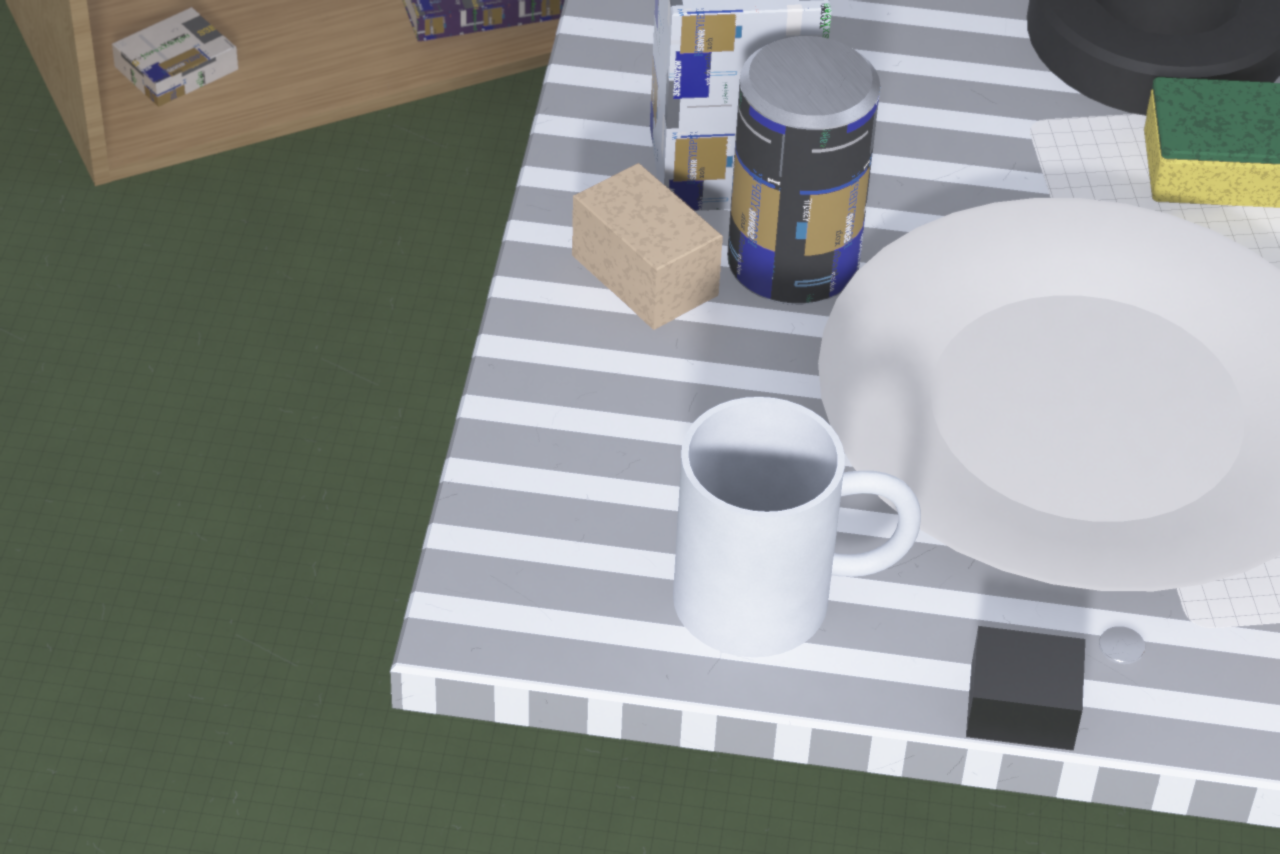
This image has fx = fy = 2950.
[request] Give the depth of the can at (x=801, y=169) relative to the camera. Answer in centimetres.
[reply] 138
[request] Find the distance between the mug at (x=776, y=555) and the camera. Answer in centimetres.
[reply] 125
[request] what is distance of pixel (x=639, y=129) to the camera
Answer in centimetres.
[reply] 154
